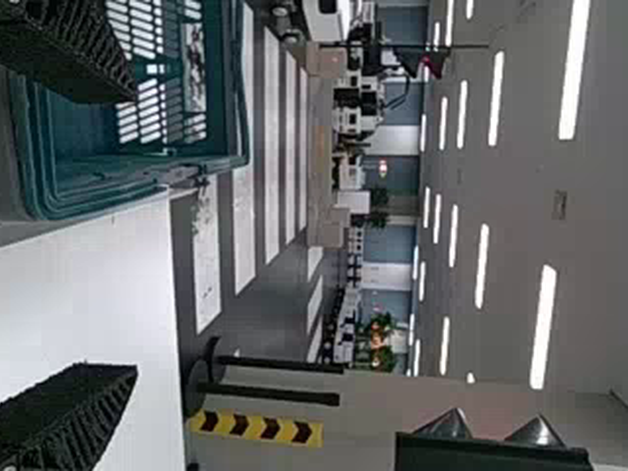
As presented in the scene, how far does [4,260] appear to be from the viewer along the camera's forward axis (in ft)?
1.118

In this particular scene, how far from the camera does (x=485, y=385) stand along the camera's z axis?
301.2 centimetres

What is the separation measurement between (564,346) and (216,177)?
3177 mm

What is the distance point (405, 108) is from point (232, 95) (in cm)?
1204.3

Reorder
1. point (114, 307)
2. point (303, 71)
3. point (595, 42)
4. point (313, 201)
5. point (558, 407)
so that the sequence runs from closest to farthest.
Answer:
point (114, 307), point (558, 407), point (595, 42), point (303, 71), point (313, 201)

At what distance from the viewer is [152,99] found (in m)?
0.460

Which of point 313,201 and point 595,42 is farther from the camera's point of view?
point 313,201

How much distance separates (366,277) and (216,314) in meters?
9.390

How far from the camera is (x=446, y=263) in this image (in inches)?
358.62

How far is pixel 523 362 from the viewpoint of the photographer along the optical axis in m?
4.570

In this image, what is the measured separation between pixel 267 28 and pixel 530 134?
2.968 meters

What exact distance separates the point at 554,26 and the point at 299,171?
3252 millimetres

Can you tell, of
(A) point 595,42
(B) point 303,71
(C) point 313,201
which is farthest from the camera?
(C) point 313,201

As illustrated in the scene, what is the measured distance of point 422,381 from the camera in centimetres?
306.0

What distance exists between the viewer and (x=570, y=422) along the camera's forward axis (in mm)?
2575

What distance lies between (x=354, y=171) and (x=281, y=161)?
15.911ft

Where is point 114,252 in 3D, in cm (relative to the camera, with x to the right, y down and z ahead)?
(-23.4, 2.0, 49.2)

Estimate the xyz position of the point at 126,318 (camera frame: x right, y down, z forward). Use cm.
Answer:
(-23.4, 10.4, 52.2)

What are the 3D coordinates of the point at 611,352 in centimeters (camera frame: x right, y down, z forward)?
(203.7, 80.3, 296.4)

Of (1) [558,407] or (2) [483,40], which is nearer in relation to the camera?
(1) [558,407]

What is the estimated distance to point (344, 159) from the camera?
9119 mm

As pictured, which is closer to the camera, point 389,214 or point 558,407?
point 558,407

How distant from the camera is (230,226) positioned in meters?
3.129
